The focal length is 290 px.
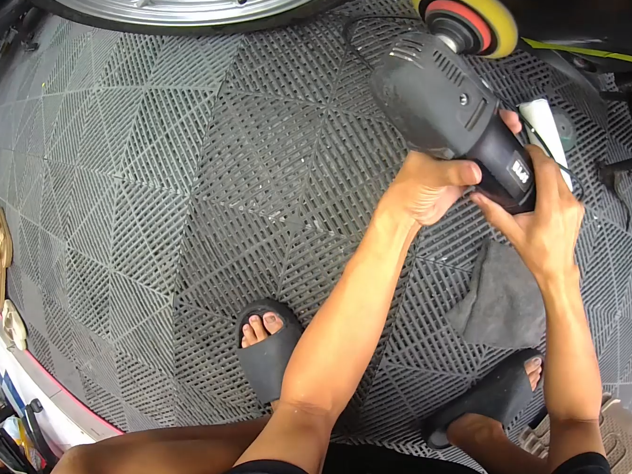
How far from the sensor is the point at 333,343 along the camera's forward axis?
0.27 meters

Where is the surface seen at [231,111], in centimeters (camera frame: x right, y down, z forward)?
(-15.1, -21.8, 46.0)

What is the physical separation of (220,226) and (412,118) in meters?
0.39

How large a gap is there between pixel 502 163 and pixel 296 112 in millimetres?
349

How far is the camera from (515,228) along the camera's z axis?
8.93 inches

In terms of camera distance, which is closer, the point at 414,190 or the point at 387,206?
the point at 414,190

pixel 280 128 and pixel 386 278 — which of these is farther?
pixel 280 128

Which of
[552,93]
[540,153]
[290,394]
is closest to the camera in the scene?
[540,153]

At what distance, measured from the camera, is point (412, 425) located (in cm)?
48.0

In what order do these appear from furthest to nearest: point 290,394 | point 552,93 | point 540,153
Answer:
1. point 552,93
2. point 290,394
3. point 540,153

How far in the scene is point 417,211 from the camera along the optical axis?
0.870 ft

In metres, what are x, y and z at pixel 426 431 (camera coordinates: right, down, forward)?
(0.215, 0.394, 0.458)

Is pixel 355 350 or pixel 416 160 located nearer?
pixel 416 160

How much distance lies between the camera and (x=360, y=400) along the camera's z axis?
0.49m

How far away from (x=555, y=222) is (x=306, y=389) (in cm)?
28.2

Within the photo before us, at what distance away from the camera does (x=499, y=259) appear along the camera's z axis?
399 mm

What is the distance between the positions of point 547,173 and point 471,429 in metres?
0.45

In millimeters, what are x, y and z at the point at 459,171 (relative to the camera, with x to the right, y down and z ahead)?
(105, -50, 193)

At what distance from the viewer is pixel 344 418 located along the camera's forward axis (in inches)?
19.71

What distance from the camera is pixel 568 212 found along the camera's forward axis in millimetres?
187

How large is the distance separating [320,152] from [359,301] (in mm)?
265

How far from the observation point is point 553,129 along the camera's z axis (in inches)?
13.40

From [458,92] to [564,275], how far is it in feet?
0.70
